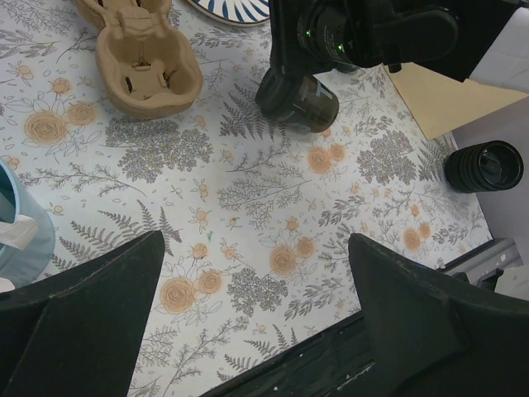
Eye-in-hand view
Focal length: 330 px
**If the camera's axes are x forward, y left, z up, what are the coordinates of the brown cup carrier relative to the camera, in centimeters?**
[39.6, 13.8, 17.2]

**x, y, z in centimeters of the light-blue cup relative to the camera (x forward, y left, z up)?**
[23.4, 17.8, -4.6]

